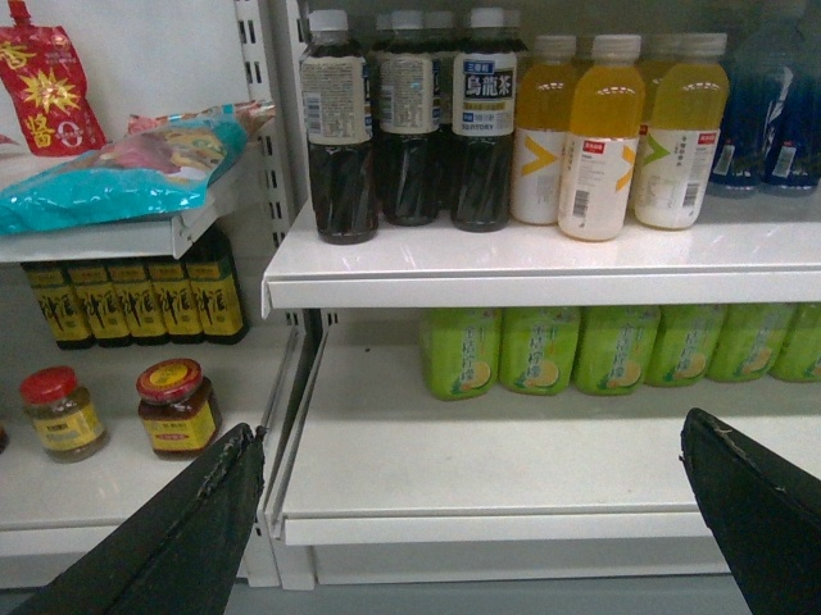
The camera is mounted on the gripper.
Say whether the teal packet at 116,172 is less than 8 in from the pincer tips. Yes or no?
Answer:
no
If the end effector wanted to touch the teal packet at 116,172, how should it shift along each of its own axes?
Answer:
left by 10.2 in, then down by 1.7 in, then forward by 14.1 in
